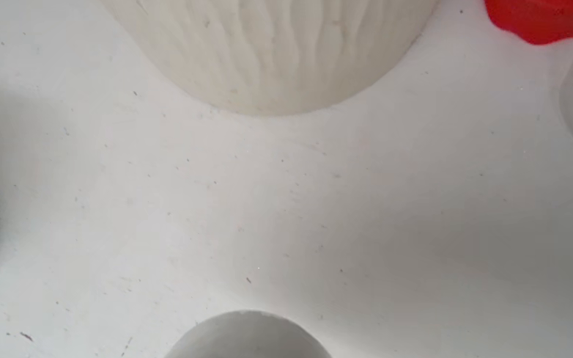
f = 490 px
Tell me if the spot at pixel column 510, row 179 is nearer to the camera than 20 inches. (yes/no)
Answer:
Yes
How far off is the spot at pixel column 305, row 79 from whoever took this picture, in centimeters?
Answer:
The depth is 27.3 centimeters.
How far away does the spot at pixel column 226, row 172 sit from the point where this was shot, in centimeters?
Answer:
It's about 32.2 centimeters away.
